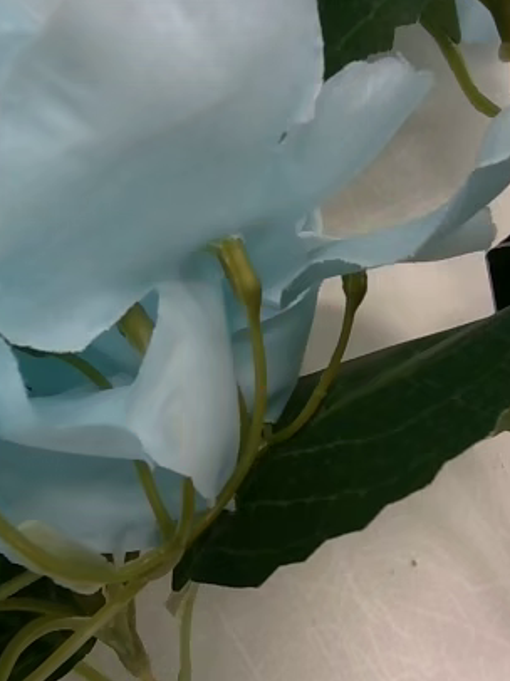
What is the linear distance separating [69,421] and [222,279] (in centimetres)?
2.5

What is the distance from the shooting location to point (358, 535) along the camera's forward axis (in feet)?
0.506

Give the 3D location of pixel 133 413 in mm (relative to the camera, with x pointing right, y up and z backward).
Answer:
(-12, -7, -65)

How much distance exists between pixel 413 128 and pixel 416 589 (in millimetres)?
114

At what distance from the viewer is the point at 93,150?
0.059 m

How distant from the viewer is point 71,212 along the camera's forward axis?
0.204 ft

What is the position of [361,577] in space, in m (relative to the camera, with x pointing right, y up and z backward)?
(0.025, -0.057, -0.154)

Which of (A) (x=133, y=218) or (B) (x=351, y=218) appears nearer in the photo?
(A) (x=133, y=218)

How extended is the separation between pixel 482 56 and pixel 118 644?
166 mm

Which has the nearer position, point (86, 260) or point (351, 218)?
point (86, 260)

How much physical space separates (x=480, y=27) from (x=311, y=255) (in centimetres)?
12.6

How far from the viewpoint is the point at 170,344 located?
68 mm

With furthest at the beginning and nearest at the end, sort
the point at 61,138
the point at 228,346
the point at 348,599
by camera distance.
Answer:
the point at 348,599 → the point at 228,346 → the point at 61,138

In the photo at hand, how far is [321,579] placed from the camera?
149 millimetres

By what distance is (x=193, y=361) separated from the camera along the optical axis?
7.0 cm

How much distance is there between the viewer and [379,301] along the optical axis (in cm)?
16.1

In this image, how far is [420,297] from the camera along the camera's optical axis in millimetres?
167

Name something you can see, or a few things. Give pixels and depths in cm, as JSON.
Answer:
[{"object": "blue flowers", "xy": [106, 129], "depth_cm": 5.9}]
